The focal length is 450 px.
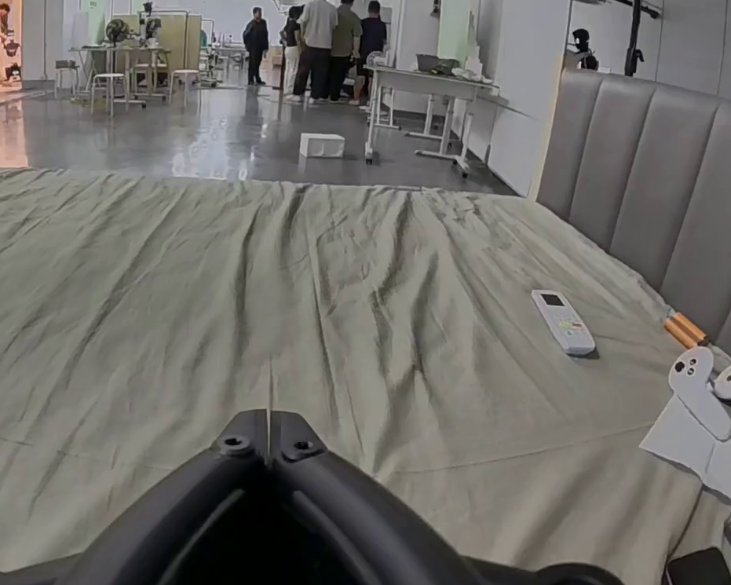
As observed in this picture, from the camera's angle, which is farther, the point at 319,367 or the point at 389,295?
the point at 389,295

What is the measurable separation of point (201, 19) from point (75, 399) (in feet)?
24.280

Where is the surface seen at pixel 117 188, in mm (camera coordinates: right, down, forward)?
(-506, -207, 796)

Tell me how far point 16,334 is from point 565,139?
43.96 inches

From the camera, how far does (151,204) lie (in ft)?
2.451

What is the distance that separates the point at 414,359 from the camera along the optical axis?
18.96 inches

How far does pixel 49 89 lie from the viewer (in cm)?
514.1

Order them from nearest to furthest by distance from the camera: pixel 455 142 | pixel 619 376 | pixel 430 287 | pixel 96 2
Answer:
pixel 619 376, pixel 430 287, pixel 455 142, pixel 96 2

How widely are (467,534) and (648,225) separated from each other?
2.230 feet

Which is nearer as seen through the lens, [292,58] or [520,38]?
[520,38]

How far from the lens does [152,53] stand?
5.147m

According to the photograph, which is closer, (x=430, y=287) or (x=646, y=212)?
(x=430, y=287)

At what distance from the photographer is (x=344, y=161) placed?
130.51 inches

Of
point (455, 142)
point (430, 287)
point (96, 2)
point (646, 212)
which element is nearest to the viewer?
point (430, 287)

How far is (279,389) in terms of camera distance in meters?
0.410

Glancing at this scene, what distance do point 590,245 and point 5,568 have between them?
99.9 centimetres

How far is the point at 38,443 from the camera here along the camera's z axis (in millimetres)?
281

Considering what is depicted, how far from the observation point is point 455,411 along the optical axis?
0.425 metres

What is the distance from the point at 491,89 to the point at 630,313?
3218 mm

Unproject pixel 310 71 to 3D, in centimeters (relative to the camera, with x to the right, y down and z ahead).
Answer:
(-70.8, -317.5, 584.2)

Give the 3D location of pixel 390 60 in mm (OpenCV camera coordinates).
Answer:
(454, -3166, 5636)

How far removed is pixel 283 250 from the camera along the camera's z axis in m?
0.662

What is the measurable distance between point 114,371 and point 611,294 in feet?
2.378
